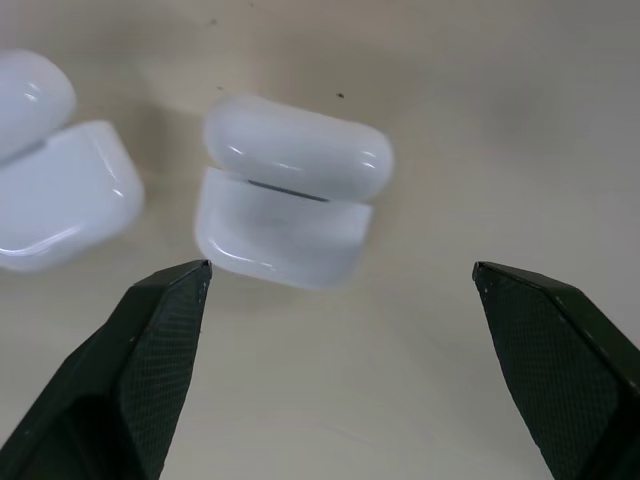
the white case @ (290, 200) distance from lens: 110 millimeters.
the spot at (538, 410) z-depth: 74 millimeters.
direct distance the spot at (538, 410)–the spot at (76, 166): 127 millimeters.
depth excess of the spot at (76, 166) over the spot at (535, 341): 34 millimeters.
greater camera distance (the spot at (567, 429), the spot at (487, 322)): The spot at (487, 322).
